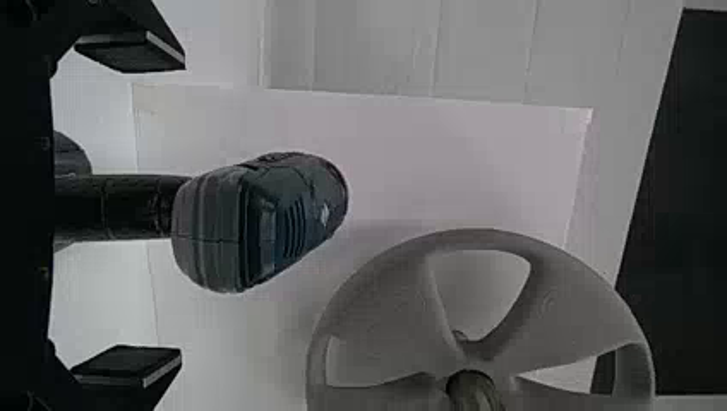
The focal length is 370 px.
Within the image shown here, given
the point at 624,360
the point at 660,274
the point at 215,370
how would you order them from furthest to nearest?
the point at 660,274
the point at 215,370
the point at 624,360

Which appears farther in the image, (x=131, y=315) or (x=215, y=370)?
(x=215, y=370)

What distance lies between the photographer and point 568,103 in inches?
36.57

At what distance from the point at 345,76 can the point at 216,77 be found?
398 mm

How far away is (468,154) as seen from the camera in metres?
0.340

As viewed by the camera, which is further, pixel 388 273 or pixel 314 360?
pixel 314 360

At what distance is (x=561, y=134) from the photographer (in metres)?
0.340

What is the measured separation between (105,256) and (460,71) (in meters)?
0.832

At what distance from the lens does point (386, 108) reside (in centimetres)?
32.5

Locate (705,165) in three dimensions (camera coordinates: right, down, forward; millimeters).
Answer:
(955, -119, 1021)

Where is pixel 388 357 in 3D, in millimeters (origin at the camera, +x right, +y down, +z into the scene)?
(21, 120, 298)

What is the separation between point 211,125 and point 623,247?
1141mm

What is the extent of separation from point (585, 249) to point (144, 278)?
107.1 cm

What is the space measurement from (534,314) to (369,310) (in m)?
0.125

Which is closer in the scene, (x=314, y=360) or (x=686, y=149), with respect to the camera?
(x=314, y=360)

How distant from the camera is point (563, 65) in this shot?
906 millimetres

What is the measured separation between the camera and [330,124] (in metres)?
0.325

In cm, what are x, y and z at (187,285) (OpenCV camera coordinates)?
(-16.6, 7.3, 35.1)

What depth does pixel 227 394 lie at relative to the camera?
37.9 cm

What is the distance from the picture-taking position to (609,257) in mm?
1039

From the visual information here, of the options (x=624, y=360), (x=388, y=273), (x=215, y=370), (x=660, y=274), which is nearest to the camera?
(x=388, y=273)

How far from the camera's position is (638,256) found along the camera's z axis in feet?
3.512

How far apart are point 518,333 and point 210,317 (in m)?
0.281
